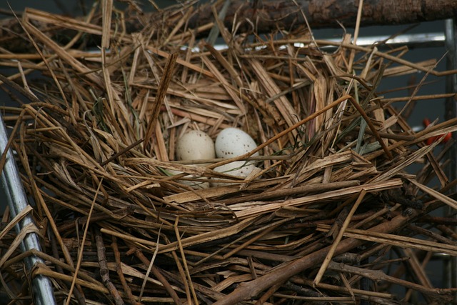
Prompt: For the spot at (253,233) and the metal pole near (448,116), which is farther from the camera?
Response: the metal pole near (448,116)

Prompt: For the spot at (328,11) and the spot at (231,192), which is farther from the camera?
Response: the spot at (328,11)

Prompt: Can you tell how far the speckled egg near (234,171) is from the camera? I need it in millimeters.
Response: 902 mm

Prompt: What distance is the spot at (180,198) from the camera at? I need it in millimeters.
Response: 814 mm

